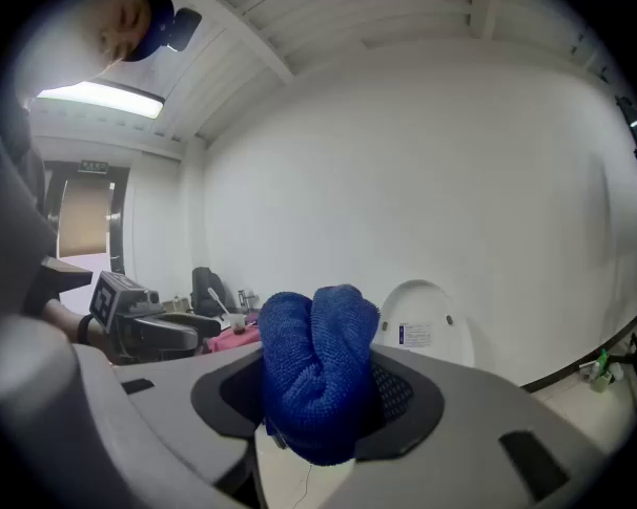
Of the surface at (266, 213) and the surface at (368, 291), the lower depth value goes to the surface at (368, 291).
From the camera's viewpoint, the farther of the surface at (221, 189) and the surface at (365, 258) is the surface at (221, 189).
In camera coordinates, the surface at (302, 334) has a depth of 8 centimetres.
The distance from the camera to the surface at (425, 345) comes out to 54 centimetres.
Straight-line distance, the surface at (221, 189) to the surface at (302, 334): 177 centimetres.
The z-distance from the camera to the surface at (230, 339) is 66 centimetres.
